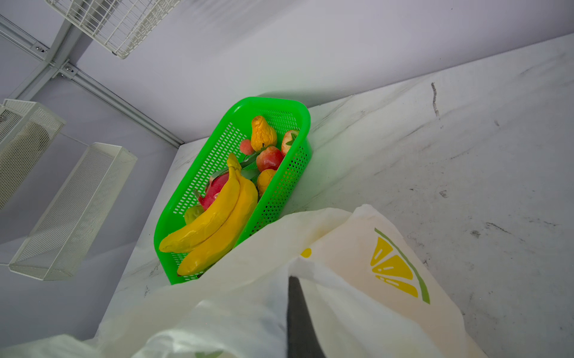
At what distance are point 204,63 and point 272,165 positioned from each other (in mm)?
291

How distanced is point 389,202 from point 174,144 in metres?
0.81

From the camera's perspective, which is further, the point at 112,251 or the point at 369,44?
the point at 112,251

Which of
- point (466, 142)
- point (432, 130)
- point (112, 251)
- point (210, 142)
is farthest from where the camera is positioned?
point (112, 251)

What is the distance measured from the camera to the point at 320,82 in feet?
1.49

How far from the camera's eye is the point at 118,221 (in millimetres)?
661

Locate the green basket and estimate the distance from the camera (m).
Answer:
(242, 108), 0.481 m

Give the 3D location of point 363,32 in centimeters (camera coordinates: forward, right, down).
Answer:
(35.1, 14.0, -23.1)

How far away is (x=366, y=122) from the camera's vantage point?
15.38 inches

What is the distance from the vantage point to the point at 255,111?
1.575 ft

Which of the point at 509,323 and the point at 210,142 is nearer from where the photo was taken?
the point at 509,323

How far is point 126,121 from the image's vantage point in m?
0.70

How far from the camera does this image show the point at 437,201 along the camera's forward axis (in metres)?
0.28

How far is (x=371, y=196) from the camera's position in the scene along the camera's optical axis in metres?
0.33

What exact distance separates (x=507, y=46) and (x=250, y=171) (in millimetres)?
485

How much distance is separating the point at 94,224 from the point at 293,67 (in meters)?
0.62

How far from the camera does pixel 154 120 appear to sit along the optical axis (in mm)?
742

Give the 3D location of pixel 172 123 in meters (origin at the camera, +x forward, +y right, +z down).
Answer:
(0.744, -0.412, -0.171)
